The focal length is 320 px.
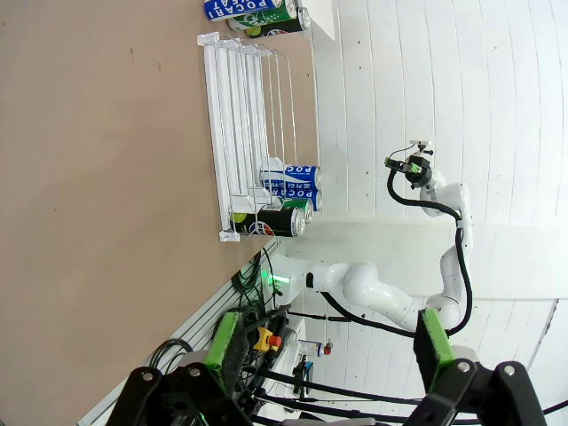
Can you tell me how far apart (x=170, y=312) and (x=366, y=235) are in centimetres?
178.2

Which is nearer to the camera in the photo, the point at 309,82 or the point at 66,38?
the point at 66,38

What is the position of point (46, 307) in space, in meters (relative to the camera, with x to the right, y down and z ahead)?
(-0.252, 0.098, 0.269)

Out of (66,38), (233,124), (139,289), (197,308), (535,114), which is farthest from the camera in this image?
(535,114)

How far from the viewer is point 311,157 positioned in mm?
1127

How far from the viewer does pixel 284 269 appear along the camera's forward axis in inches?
45.22

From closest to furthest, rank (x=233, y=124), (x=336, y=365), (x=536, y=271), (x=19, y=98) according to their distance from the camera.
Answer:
1. (x=19, y=98)
2. (x=233, y=124)
3. (x=536, y=271)
4. (x=336, y=365)

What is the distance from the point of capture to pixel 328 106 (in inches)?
79.51

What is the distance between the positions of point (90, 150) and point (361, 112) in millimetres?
1875

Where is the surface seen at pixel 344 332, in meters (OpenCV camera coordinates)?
(0.491, 0.908, 2.371)

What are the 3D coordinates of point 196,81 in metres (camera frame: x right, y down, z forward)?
(-0.143, -0.225, 0.492)

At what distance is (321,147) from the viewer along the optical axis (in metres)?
2.125

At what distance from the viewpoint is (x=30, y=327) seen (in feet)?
0.811

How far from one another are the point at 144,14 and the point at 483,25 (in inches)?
79.92

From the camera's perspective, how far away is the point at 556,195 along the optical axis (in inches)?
61.43

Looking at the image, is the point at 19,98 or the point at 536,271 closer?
the point at 19,98

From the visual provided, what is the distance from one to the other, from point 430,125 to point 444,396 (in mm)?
2009

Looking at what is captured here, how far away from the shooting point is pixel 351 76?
6.248ft

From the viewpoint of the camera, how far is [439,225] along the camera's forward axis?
189.5 centimetres

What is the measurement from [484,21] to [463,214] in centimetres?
157.1

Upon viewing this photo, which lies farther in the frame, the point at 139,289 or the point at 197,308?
the point at 197,308

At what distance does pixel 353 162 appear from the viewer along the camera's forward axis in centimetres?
206.0

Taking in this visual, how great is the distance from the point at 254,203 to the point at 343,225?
162.8cm
